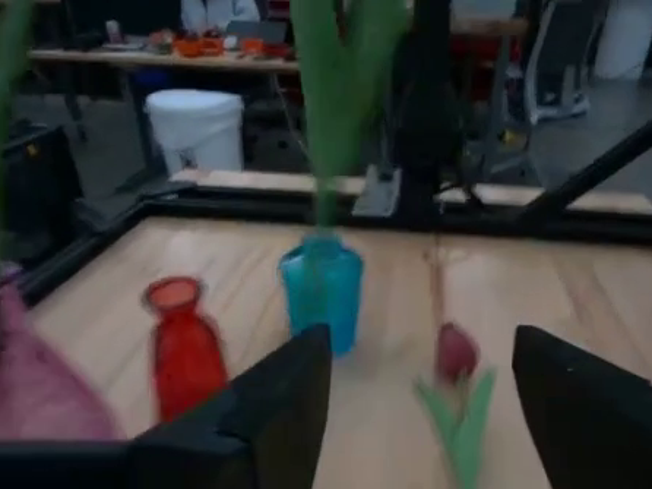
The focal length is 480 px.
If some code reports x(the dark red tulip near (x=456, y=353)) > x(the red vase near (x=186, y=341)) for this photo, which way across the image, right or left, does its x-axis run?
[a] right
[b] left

a

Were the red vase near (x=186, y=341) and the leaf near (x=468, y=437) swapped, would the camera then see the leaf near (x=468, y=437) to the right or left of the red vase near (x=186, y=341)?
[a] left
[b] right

a

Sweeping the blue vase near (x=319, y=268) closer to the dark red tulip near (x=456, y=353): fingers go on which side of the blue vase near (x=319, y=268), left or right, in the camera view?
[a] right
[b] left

b

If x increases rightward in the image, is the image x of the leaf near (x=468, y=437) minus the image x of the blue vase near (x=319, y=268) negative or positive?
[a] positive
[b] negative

a

